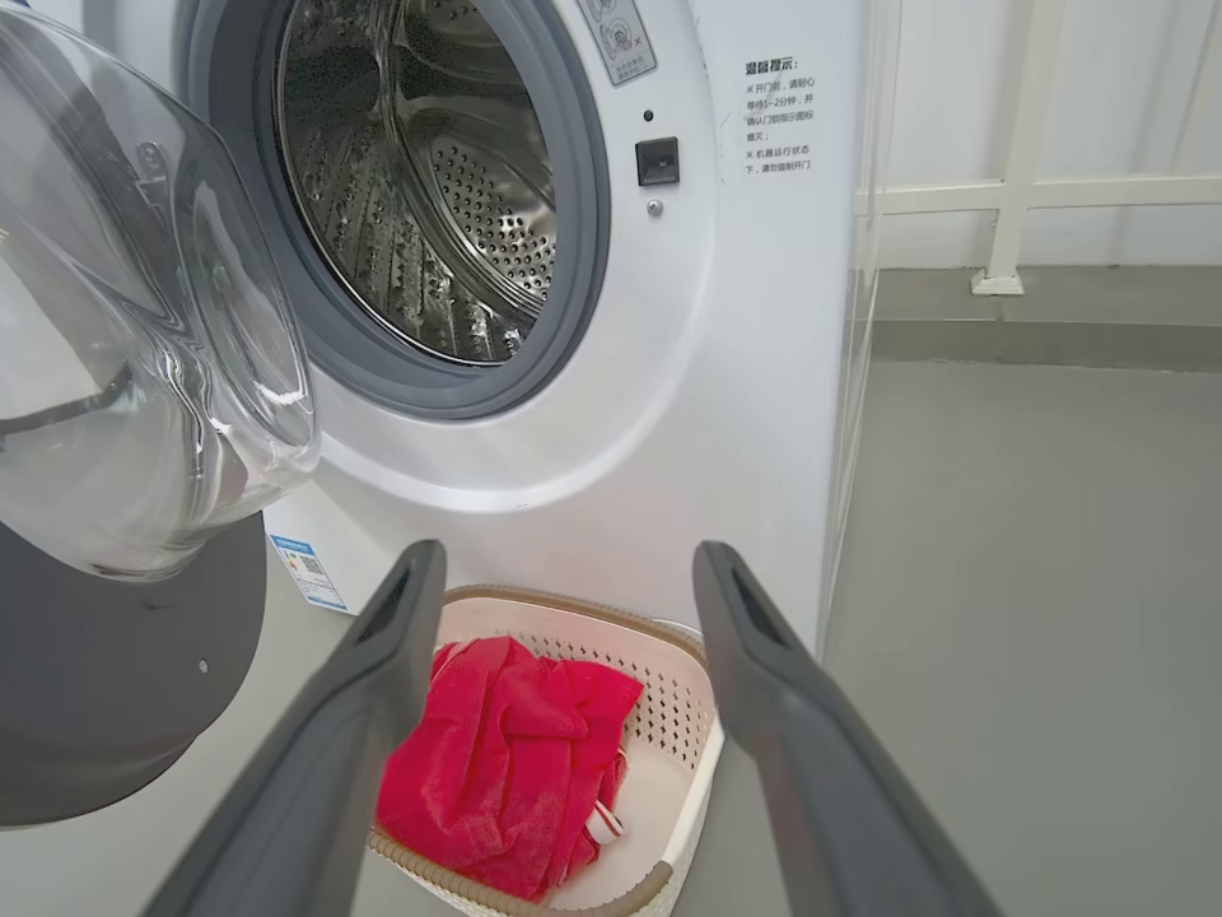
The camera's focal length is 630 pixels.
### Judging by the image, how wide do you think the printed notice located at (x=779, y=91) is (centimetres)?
About 3.1 centimetres.

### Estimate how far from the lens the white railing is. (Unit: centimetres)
About 98.1 centimetres.

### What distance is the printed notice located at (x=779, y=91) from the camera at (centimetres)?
About 27.7 centimetres.

